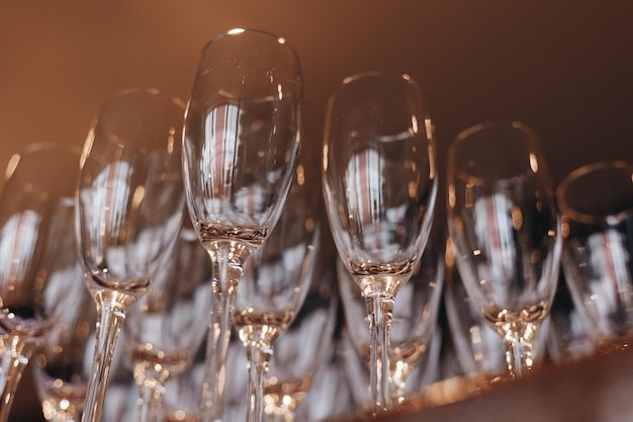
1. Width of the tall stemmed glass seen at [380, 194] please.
6.1 cm
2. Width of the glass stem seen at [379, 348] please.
0.9 cm
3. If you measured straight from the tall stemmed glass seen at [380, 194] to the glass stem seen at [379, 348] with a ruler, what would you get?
9.1 cm
